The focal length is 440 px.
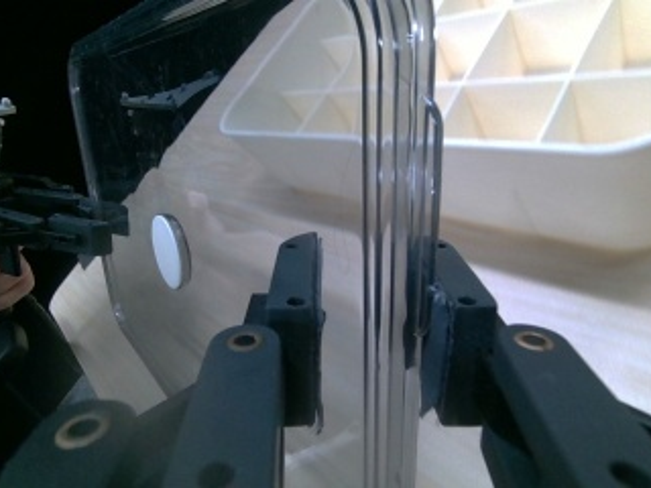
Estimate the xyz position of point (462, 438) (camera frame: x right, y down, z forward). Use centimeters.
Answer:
(6.1, 8.6, 19.6)

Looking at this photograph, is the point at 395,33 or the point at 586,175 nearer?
the point at 395,33

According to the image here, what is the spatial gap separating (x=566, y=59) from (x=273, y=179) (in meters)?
0.214

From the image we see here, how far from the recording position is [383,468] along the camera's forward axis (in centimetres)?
9.2

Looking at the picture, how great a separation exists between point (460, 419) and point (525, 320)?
0.477 feet

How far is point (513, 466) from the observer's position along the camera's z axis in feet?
0.207

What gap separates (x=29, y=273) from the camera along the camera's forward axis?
0.358 m

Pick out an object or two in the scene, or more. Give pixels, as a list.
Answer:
- box [544,112]

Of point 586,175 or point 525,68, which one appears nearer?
point 586,175

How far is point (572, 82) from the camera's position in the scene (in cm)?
20.5

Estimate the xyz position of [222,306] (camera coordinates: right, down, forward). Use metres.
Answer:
(-0.053, 0.032, 0.229)

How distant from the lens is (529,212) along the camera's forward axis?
0.675 ft

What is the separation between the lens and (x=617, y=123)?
0.209 metres

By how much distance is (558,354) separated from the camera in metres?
0.067

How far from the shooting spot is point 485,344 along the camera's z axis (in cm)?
7.6

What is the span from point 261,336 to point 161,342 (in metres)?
0.270

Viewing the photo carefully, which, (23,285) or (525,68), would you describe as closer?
(525,68)

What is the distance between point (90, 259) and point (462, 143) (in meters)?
0.503
